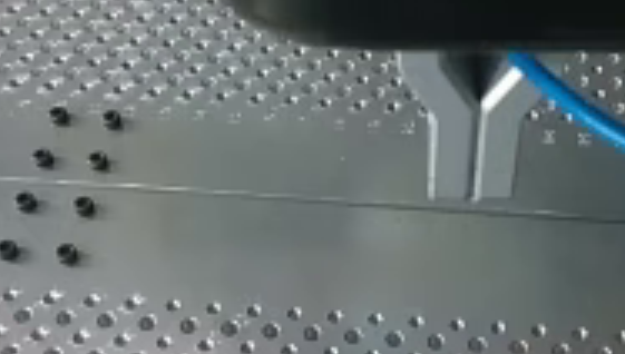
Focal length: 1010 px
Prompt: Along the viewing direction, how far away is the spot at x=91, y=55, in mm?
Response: 619

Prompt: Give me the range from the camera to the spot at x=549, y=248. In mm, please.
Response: 520

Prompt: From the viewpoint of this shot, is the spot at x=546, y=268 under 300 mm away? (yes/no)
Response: No

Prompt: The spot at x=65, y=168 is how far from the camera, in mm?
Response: 566

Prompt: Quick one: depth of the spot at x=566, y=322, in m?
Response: 0.494

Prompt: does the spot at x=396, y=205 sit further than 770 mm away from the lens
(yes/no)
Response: No

